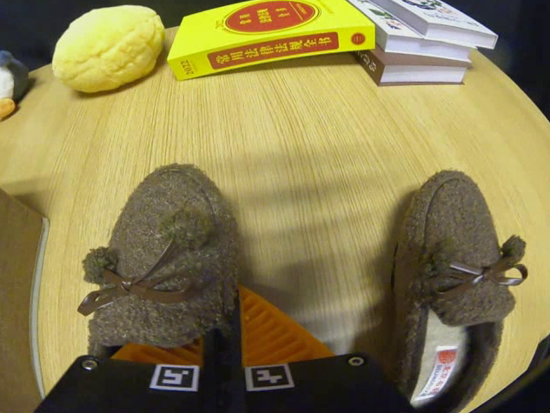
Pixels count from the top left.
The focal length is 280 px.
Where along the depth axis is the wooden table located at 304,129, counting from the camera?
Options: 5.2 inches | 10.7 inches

10.7 inches

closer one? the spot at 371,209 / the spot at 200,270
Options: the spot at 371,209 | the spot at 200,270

the spot at 200,270

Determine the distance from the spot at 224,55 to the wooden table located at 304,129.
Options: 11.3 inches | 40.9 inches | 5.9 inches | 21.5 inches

5.9 inches

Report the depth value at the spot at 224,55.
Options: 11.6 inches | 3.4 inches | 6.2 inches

11.6 inches

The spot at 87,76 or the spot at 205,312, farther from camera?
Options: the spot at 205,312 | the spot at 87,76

the spot at 87,76

